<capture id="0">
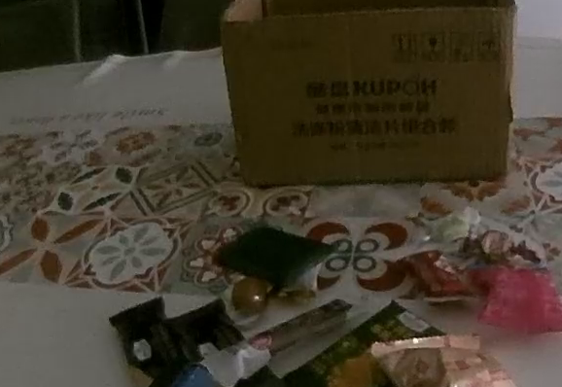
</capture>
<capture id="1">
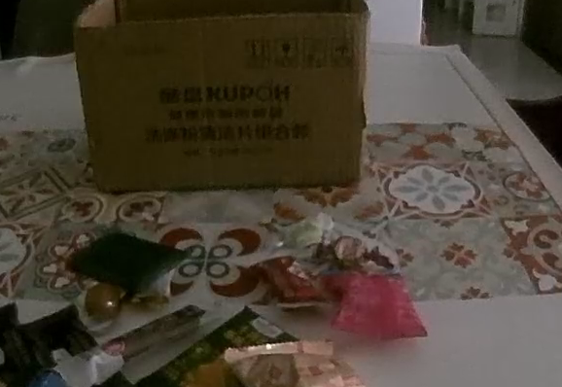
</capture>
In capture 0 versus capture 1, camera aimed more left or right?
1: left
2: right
1
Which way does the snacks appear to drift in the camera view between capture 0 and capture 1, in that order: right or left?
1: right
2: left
2
